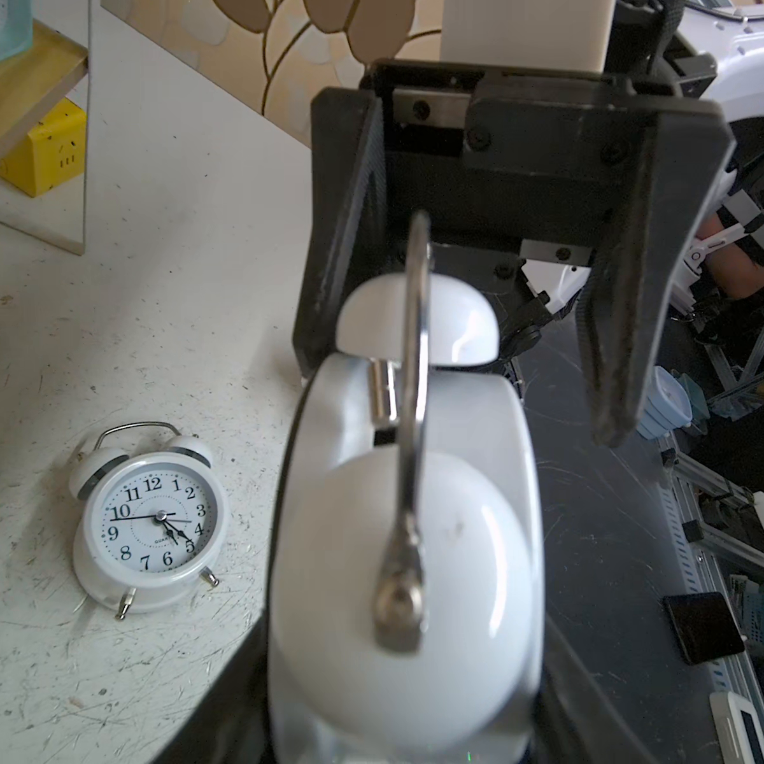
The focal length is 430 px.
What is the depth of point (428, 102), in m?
0.14
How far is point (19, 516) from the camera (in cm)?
26.3
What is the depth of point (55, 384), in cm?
30.7
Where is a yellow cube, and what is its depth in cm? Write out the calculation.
Pixel: (43, 163)
Edges: (19, 188), (85, 121)
Size in the image = sqrt((85 - 19)^2 + (188 - 121)^2) = 94 px
Physical size ≈ 7.5 cm
Distance from the camera = focal length * physical size / size in the image = 430 * 7.5 / 94 = 34.3 cm
